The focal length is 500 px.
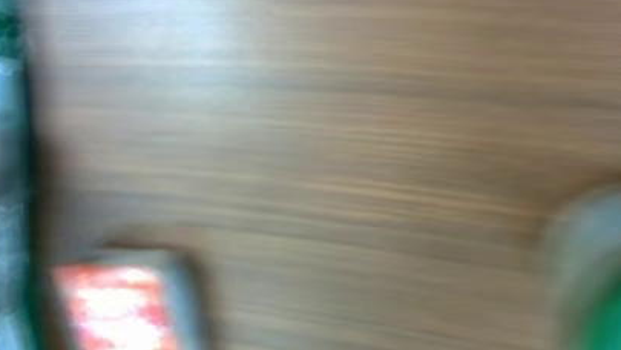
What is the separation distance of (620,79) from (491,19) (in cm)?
5.3

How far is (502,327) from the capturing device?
214mm

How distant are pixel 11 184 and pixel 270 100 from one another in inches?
5.65

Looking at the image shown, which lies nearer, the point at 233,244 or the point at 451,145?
the point at 451,145

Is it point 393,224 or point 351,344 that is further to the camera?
point 351,344

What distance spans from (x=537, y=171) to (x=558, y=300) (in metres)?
0.059

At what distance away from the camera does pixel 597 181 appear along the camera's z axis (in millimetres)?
187

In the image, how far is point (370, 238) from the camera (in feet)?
0.735

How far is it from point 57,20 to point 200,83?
0.076 metres

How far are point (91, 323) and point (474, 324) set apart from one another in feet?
0.609

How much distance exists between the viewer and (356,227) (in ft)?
0.739

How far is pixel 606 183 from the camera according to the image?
18.6 centimetres

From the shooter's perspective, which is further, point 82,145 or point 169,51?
point 82,145

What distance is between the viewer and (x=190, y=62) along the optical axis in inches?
9.15

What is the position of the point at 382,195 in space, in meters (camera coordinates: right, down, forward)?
(0.032, 0.009, 0.217)

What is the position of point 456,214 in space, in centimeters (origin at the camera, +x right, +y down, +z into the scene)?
(6.3, 1.7, 20.9)

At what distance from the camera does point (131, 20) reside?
0.237m

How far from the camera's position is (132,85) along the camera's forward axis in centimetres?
24.5

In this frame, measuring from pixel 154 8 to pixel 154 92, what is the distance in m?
0.037

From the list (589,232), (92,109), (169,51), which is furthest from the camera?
(92,109)

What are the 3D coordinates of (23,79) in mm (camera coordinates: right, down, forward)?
(-136, -45, 257)

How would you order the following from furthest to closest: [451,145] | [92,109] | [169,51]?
1. [92,109]
2. [169,51]
3. [451,145]

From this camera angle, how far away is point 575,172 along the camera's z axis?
0.189m
